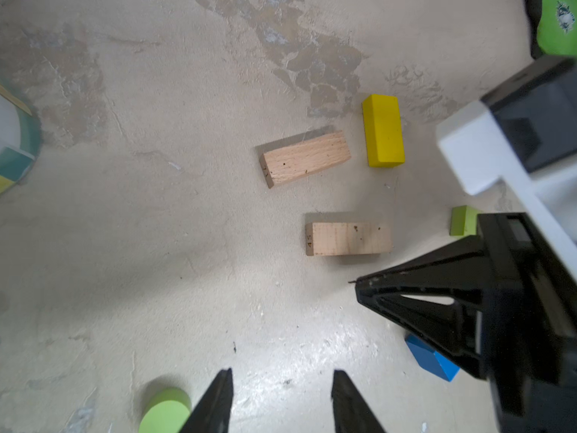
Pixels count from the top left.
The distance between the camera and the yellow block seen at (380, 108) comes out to 0.232 m.
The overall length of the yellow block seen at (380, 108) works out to 0.063 m.
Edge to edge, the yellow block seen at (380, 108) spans 0.034 m.
